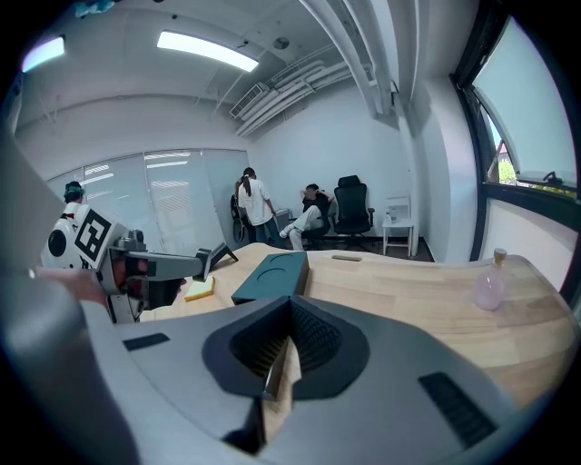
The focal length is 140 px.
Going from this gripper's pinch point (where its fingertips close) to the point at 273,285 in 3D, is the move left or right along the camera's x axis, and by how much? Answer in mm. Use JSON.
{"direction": "left", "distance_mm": 35}

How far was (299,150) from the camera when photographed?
250.9cm

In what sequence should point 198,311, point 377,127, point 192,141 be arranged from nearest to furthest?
point 198,311
point 377,127
point 192,141

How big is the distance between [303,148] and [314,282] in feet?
8.82

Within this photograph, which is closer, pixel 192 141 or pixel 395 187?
pixel 395 187

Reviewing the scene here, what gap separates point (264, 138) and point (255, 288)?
3.50 metres

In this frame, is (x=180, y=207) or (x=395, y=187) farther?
(x=180, y=207)

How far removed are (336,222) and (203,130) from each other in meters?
3.30

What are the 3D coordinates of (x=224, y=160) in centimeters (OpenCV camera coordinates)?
(-146.8, -152.9, 266.9)

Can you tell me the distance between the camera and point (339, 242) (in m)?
2.51

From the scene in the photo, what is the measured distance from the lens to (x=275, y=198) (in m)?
3.21

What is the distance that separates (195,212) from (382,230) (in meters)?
3.42

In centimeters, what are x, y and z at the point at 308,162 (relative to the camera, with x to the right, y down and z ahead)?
(32.8, -130.0, 247.7)

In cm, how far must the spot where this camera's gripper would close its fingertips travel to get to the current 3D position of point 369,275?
36.2

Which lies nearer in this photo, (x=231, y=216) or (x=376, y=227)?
(x=376, y=227)

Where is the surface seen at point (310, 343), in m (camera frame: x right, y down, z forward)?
(0.013, 0.076, 0.076)

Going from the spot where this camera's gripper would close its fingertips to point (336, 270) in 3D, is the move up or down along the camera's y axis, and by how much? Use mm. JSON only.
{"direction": "down", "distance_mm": 85}

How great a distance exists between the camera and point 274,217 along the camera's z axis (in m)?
2.19

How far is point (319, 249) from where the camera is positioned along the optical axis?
94.40 inches

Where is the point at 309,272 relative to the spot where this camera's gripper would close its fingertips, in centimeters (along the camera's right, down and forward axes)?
(7.0, 9.7, 36.2)

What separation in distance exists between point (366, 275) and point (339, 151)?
2.35 meters

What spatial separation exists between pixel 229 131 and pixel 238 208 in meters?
1.94

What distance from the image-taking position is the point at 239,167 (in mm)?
2940

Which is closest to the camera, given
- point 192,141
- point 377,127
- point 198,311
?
point 198,311

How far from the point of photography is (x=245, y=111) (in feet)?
7.04

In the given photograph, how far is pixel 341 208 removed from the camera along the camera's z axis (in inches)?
87.44

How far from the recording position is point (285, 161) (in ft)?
9.03
